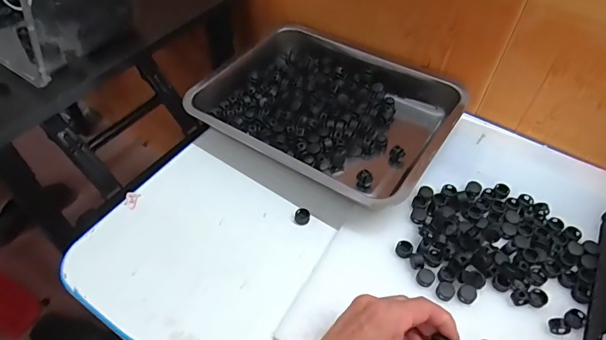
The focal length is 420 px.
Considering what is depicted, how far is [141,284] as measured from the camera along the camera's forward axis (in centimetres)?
43.1

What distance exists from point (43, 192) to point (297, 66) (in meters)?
1.039

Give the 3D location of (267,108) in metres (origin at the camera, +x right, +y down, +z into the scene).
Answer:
(-0.049, -0.084, 0.570)

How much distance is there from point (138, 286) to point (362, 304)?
0.232 meters

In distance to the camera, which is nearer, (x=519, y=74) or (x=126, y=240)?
(x=126, y=240)

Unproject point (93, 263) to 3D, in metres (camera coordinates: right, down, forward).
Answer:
(-0.223, 0.099, 0.446)

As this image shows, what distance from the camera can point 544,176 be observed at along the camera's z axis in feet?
1.654

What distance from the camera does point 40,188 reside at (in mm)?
1255

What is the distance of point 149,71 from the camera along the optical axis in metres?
0.668

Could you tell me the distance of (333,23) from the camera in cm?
64.0

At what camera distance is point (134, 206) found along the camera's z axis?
0.494 meters

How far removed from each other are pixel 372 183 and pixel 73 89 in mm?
361

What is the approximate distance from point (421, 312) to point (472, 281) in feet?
0.355

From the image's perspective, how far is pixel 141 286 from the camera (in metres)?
0.428

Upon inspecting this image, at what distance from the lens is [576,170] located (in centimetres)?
51.1

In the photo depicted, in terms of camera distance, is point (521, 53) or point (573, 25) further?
point (521, 53)

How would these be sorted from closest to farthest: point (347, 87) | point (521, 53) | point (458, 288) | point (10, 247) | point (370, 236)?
point (458, 288) → point (370, 236) → point (521, 53) → point (347, 87) → point (10, 247)

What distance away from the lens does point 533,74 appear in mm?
513

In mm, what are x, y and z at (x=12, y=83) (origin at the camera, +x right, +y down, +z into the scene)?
(-325, -97, 468)

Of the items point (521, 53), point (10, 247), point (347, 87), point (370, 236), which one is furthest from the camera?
point (10, 247)

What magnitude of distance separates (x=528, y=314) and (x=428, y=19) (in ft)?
1.215

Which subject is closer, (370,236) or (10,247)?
(370,236)

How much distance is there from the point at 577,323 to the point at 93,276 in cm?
48.3
